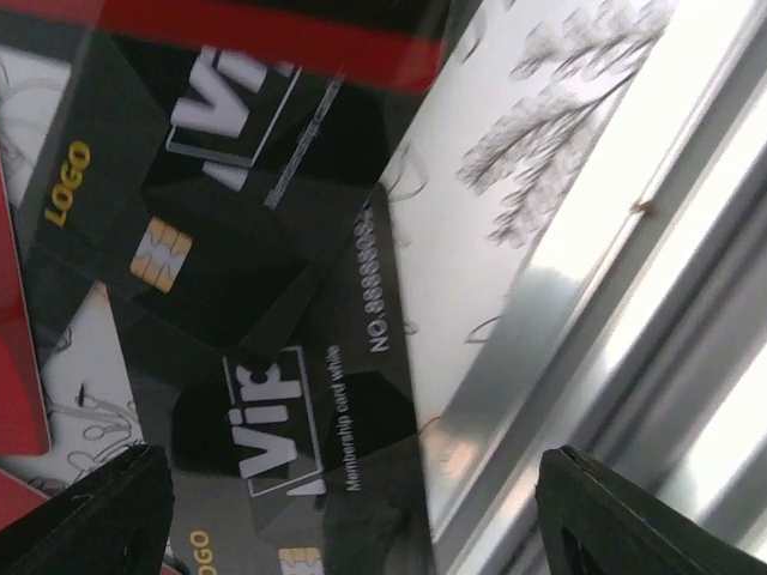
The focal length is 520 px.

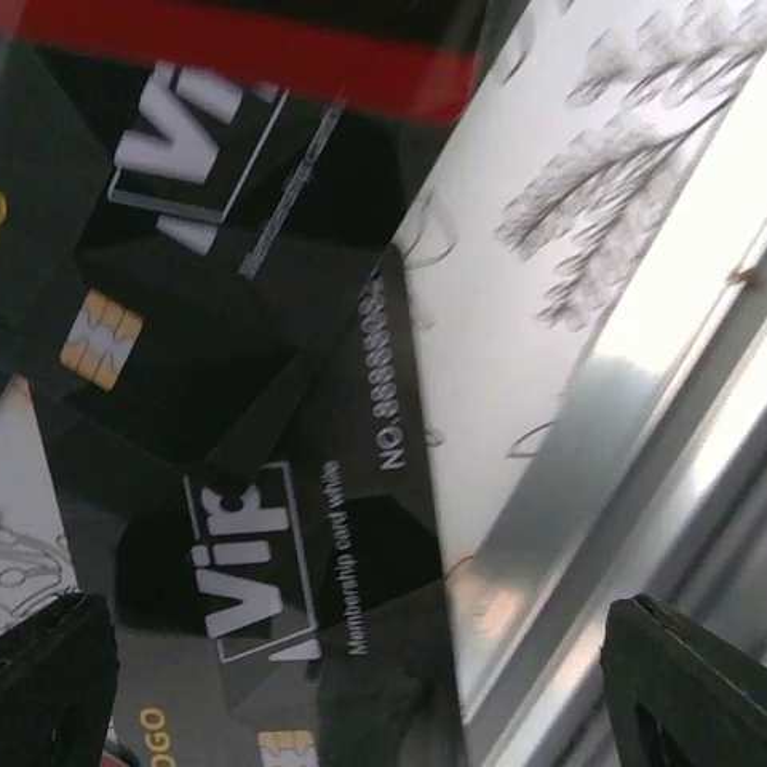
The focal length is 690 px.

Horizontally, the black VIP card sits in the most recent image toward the left.
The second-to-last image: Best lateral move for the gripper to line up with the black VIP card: left.
